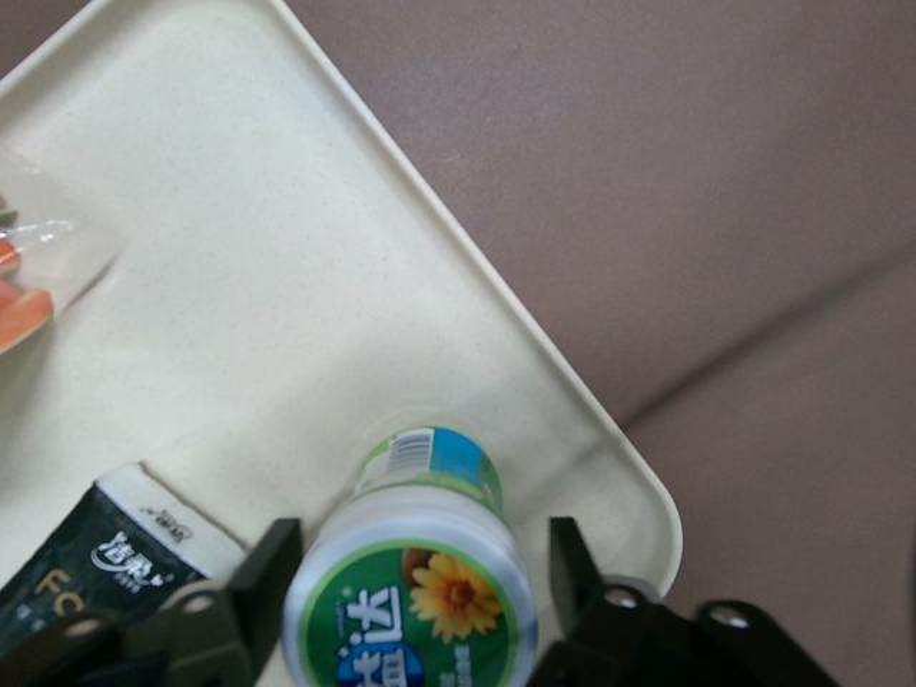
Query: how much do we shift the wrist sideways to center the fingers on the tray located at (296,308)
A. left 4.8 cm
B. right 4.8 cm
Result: A. left 4.8 cm
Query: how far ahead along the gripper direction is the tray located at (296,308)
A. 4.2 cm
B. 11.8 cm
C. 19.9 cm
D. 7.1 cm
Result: A. 4.2 cm
